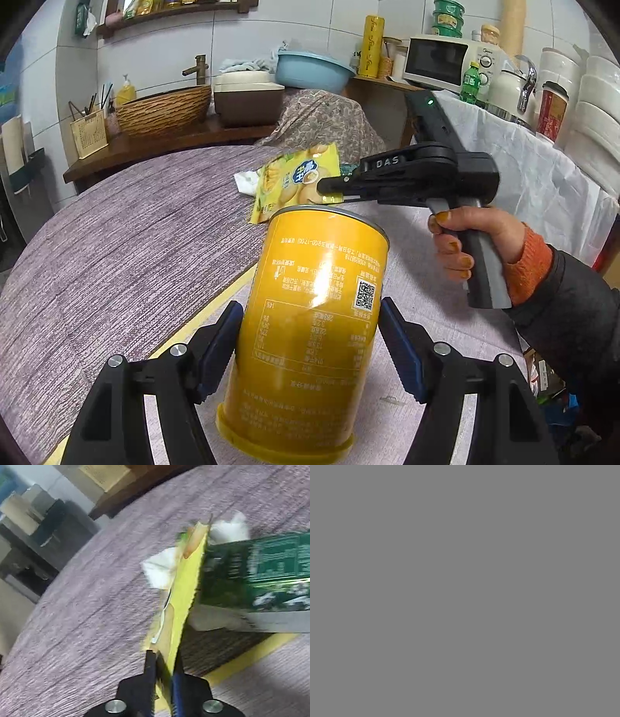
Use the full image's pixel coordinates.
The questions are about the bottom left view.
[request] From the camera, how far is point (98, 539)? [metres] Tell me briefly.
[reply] In camera coordinates, point (98, 539) has a depth of 0.521 metres.
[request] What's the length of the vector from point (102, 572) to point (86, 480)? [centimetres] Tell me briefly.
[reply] Going straight from point (102, 572) to point (86, 480) covers 68.2 centimetres.
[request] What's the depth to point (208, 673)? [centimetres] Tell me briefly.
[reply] The z-distance from the camera to point (208, 673) is 16.3 centimetres.
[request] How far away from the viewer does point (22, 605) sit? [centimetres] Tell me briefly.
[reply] Relative to the camera, point (22, 605) sits at a depth of 112.7 centimetres.
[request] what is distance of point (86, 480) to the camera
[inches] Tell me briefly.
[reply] Point (86, 480) has a depth from the camera of 35.6 inches.
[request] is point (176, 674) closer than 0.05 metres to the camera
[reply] No
